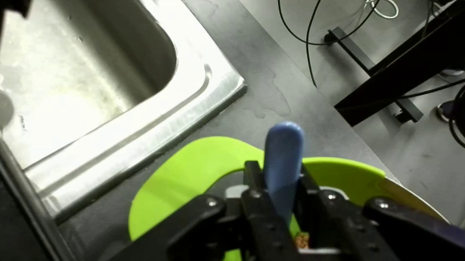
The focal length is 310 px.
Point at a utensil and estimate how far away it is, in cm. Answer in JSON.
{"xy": [283, 167], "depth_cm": 14.8}
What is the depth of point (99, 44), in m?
0.387
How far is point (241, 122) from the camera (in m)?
0.279
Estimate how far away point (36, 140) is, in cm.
35.2
